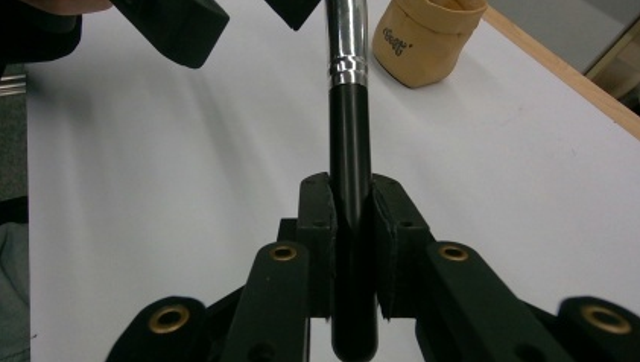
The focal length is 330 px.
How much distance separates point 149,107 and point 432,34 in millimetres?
234

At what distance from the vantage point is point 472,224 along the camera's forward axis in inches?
9.16

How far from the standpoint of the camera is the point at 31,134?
0.706 ft

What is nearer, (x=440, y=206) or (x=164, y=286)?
(x=164, y=286)

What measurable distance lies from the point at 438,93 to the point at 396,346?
0.238m

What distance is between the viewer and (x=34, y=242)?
0.176 meters

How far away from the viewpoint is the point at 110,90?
25.0 centimetres

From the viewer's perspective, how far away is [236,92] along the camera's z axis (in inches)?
10.75

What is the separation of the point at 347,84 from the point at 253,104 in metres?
0.197

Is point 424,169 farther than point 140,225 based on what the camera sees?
Yes

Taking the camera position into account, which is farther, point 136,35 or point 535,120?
point 535,120

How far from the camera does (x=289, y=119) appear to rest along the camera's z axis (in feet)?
0.867

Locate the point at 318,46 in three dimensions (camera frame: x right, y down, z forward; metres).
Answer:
(-0.001, -0.137, 0.335)

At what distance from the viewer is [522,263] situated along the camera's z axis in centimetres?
22.1

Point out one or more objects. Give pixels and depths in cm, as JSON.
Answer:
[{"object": "pouch", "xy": [421, 37], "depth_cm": 28.0}]

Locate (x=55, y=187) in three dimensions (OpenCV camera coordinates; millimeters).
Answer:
(-159, 4, 196)

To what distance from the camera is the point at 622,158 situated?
30.8 cm

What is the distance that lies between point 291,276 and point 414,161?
0.711ft
